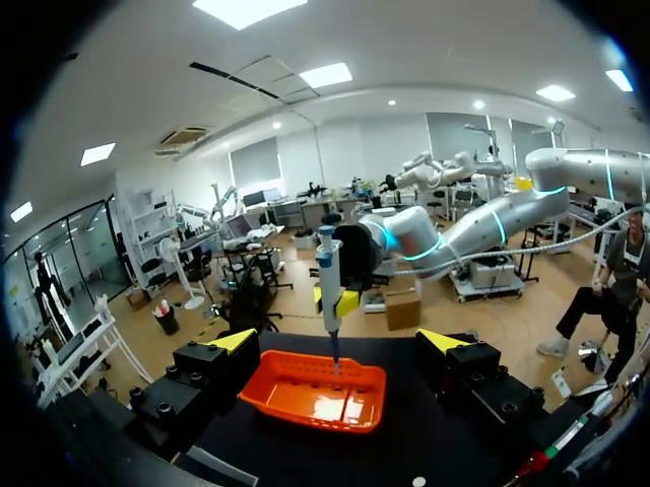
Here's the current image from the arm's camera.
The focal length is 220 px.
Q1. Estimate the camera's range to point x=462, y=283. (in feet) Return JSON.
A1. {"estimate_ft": 6.0}

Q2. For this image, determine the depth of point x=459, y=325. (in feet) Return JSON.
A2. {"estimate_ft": 4.8}

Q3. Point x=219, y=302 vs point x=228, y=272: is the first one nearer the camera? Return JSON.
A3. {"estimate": true}

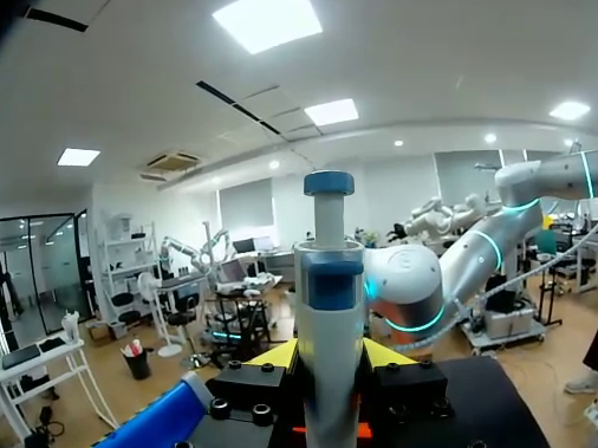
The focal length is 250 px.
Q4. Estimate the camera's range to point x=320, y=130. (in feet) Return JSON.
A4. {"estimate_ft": 11.7}

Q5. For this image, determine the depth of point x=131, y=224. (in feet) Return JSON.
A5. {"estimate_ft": 13.5}

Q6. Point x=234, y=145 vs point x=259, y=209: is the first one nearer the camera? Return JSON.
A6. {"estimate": true}

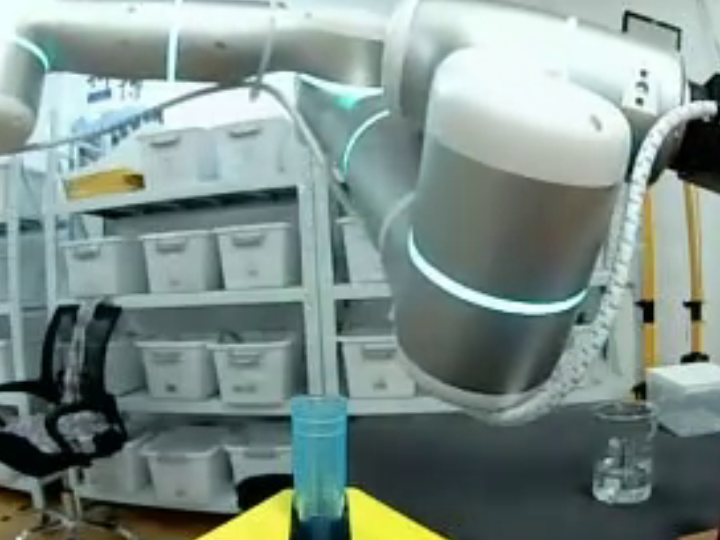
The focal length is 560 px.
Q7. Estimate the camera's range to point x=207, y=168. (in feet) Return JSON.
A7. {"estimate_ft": 7.0}

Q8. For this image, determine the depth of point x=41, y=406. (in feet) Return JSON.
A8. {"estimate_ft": 7.0}

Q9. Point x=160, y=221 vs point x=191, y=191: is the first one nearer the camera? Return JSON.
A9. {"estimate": false}

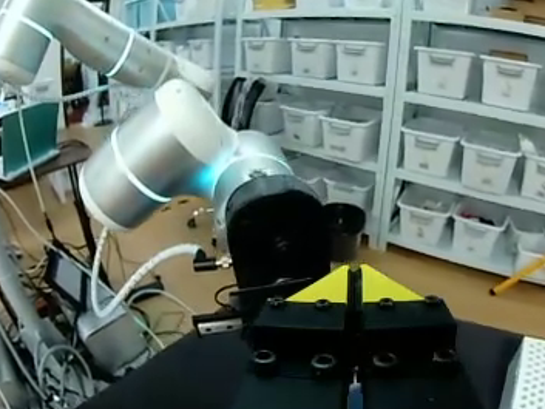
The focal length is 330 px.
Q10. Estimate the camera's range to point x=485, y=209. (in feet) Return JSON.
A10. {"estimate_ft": 5.2}

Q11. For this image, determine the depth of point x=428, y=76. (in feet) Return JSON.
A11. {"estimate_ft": 4.4}

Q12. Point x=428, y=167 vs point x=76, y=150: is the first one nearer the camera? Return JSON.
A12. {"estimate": false}

